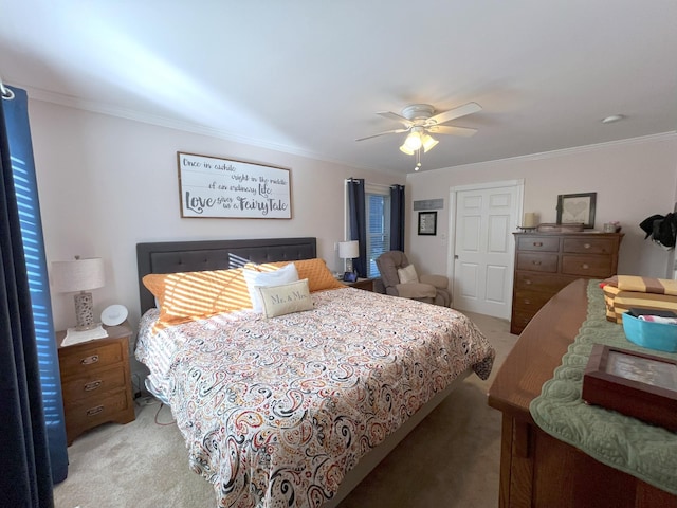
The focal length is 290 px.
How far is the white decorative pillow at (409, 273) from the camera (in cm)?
451.2
